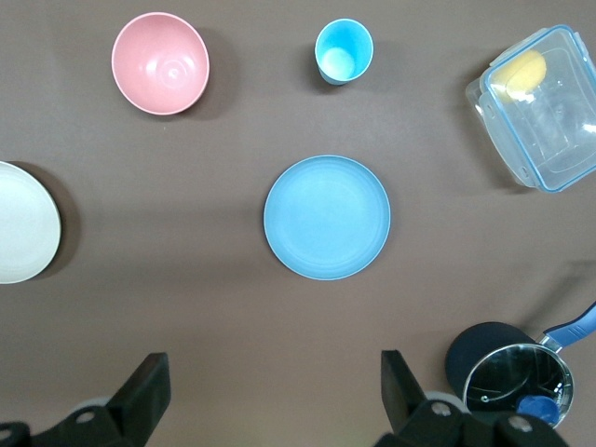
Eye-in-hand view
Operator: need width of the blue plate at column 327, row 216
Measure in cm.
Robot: 20.5 cm.
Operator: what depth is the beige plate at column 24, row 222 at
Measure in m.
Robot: 0.564 m.
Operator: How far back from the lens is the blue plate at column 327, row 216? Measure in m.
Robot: 0.590 m.
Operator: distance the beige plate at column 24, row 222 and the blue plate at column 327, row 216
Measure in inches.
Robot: 18.9 in.
